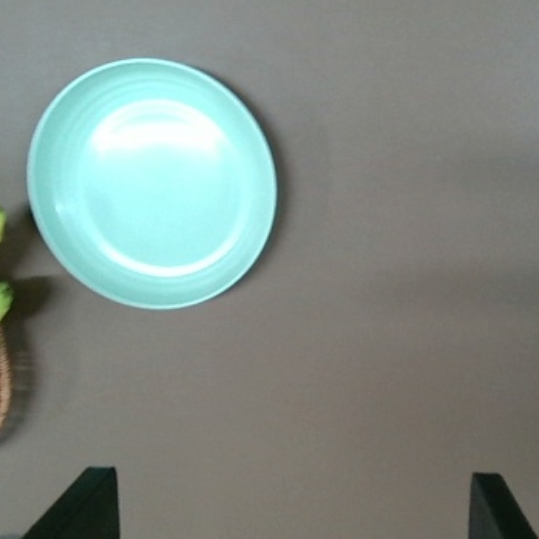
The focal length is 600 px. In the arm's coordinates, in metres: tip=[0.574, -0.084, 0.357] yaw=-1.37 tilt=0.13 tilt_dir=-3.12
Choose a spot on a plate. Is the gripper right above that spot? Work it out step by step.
Plate: pixel (150, 181)
Going straight down, the gripper lands at: (329, 263)
Error right in the picture ≈ -0.146 m
Error up in the picture ≈ 0.073 m
Picture right, in the arm's axes = (cos(yaw), sin(yaw)) = (cos(-1.37), sin(-1.37)) = (0.199, -0.980)
Picture up, in the arm's axes = (-sin(yaw), cos(yaw)) = (0.980, 0.199)
Move = error right × picture right + error up × picture up = -0.146 × (0.199, -0.980) + 0.073 × (0.980, 0.199) = (0.042, 0.158) m
Goal = tip + move = (0.574, -0.084) + (0.042, 0.158) = (0.616, 0.074) m
Distance to move = √(0.042² + 0.158²) = 0.163 m
Lined up (within 0.02 m)? 0.163 ≥ 0.02, so no
